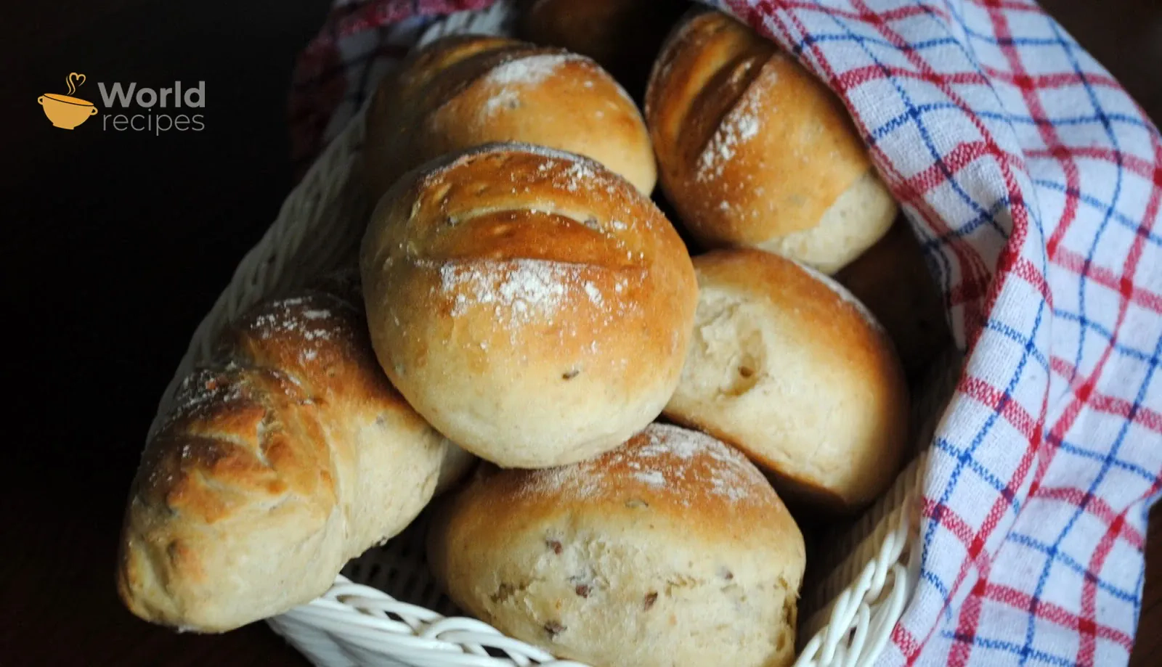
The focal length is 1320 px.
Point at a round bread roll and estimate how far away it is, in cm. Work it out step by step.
Location: (528, 303)
Edges: (381, 205), (669, 395)
Size in pixels = √((669 - 381)² + (395 - 205)²) = 345 px
Real size ≈ 9.2 cm
Distance = focal length · real size / size in pixels = 1320 · 9.2 / 345 = 35.2 cm
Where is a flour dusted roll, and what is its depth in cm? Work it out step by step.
Location: (274, 469)
Edges: (152, 618), (369, 343)
Size in pixels = √((369 - 152)² + (618 - 343)²) = 350 px
Real size ≈ 9.1 cm
Distance = focal length · real size / size in pixels = 1320 · 9.1 / 350 = 34.3 cm
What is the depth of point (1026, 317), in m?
0.405
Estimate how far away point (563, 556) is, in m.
0.364
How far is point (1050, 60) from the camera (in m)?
0.505
